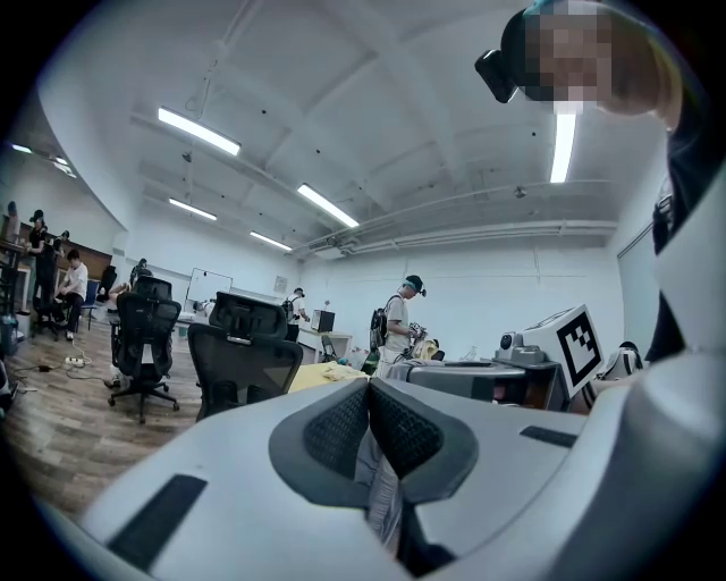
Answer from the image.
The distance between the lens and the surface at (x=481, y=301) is 265cm.
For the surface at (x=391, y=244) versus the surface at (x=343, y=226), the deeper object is the surface at (x=343, y=226).
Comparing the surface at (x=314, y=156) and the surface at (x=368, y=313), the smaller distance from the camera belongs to the surface at (x=314, y=156).
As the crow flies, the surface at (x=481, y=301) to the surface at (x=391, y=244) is 205cm.
